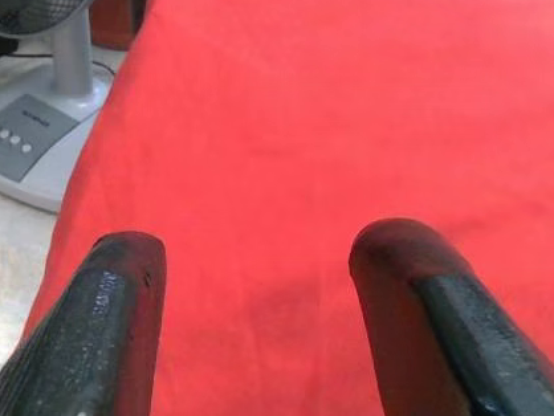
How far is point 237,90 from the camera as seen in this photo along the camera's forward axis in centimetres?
23.0

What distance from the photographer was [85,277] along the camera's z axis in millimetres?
72

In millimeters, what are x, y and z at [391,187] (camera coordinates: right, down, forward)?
(44, -8, 213)

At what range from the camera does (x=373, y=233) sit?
106 millimetres

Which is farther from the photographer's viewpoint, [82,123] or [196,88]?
[82,123]

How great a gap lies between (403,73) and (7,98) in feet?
2.218

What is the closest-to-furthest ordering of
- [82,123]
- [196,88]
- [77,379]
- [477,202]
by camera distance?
[77,379] → [477,202] → [196,88] → [82,123]

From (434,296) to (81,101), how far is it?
747 millimetres

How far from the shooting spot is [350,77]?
8.59 inches

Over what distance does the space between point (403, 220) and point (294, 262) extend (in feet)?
0.383

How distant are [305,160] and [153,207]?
0.244 ft

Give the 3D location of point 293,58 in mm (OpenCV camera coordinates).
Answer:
(6, -61, 224)

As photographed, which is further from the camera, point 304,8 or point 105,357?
point 304,8

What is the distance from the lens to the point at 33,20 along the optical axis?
1.628 feet

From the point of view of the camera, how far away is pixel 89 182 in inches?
10.16

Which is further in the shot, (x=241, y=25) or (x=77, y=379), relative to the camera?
(x=241, y=25)

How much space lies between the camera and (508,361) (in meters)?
0.064

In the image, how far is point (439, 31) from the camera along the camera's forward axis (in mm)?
215

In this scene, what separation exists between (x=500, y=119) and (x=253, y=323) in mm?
124

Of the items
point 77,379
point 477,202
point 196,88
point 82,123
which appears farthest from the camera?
point 82,123

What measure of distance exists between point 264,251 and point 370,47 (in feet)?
0.302

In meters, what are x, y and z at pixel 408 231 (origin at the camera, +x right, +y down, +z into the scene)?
(0.023, 0.004, 0.099)

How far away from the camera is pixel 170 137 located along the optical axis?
240mm
